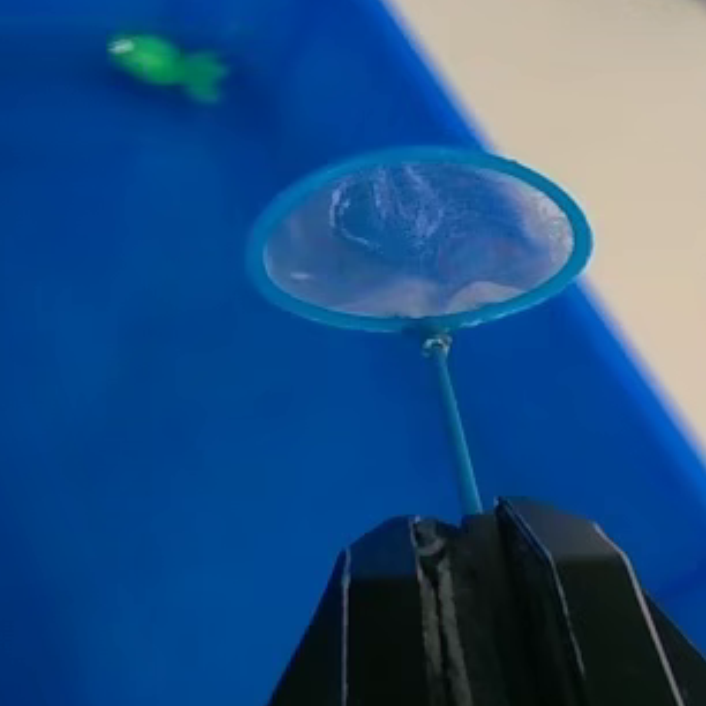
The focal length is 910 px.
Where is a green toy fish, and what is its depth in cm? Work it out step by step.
Pixel: (153, 58)
Edges: (108, 45), (220, 82)
Span in the image = sqrt((220 - 108)**2 + (82 - 45)**2) = 118 px
True span ~ 3.8 cm
Depth = focal length * true span / span in the image = 910 * 3.8 / 118 = 29.3 cm
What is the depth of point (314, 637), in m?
0.07
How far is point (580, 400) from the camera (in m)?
0.25
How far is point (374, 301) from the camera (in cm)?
18.9
